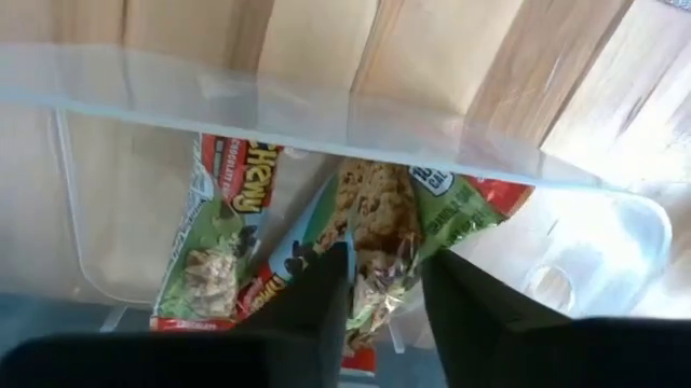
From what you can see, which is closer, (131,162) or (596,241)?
(131,162)

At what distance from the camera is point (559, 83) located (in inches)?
5.89

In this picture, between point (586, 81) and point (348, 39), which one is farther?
point (586, 81)

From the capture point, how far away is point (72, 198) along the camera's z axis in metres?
0.140

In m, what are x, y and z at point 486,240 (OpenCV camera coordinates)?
(0.072, 0.024, 0.186)

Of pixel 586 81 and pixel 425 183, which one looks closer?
pixel 425 183

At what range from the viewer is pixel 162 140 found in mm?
134

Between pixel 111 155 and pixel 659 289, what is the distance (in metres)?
0.324

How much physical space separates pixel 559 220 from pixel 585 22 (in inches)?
3.88

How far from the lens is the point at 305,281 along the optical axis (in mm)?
75

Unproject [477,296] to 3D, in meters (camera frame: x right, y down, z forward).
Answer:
(0.024, 0.020, 0.067)

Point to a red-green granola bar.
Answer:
(371, 233)

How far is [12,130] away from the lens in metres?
0.125

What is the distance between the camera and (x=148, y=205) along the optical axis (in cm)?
14.6

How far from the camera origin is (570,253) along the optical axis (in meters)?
0.202

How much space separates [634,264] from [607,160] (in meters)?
0.088

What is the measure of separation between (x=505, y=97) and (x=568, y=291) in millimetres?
142

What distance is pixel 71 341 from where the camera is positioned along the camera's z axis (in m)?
0.033

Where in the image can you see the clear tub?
(323, 113)
